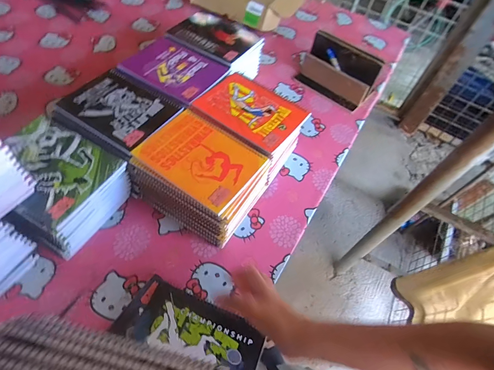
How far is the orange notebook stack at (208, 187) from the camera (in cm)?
57.0
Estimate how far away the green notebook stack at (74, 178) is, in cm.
53.2
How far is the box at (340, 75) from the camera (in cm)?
79.0
